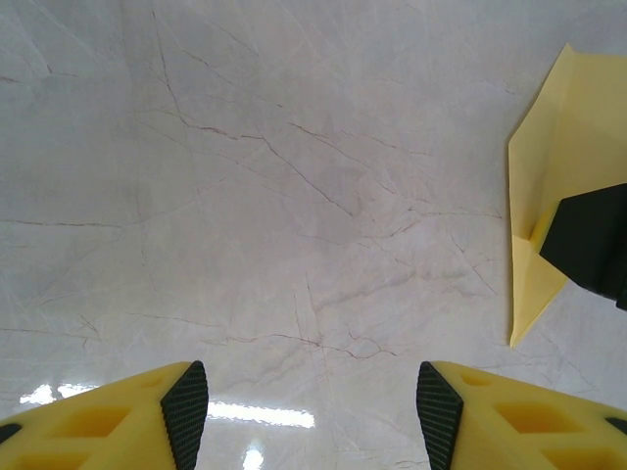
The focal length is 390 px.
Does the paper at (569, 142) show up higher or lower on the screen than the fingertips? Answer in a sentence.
In the picture, the paper at (569, 142) appears higher than the fingertips.
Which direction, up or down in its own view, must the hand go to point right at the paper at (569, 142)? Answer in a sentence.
For the jaws to point directly at the paper, the camera frame direction is up.
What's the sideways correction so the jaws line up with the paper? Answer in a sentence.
The left-right offset of the paper with respect to the end effector is 184 mm to the right.
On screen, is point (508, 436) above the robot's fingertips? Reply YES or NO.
NO.
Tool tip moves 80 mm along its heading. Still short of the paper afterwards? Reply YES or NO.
YES.
